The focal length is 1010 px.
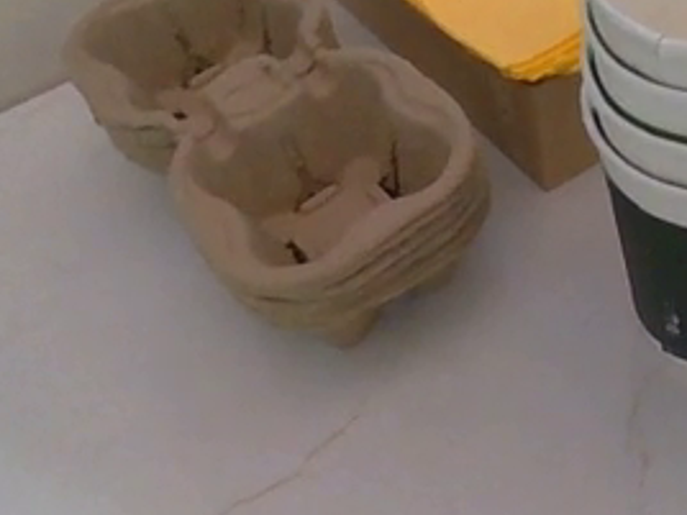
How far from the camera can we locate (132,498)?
385mm

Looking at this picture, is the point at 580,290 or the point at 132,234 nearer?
the point at 580,290

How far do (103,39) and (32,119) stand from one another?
0.108m

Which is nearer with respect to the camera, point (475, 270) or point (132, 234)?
point (475, 270)

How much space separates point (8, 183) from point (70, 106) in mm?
56

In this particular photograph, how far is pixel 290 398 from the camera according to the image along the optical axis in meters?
0.395

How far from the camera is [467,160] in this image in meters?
0.355

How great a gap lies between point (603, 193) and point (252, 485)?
18.7 cm

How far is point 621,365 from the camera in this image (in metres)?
0.364

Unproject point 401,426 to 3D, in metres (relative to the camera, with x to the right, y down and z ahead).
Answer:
(0.022, 0.063, 0.374)

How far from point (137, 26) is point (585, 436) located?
27.3 centimetres

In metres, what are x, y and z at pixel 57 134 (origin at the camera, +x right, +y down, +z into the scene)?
(-0.145, -0.062, 0.542)

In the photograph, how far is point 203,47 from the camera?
0.488 metres

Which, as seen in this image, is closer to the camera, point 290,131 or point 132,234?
point 290,131

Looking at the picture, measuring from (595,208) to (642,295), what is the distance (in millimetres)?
84

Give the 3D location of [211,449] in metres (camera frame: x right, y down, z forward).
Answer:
(-0.050, 0.074, 0.390)

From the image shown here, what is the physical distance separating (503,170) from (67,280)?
7.96 inches

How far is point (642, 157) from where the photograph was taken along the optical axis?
0.273 m

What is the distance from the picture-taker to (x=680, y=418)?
13.54 inches

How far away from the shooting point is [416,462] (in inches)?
14.25

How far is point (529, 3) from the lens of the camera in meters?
0.415
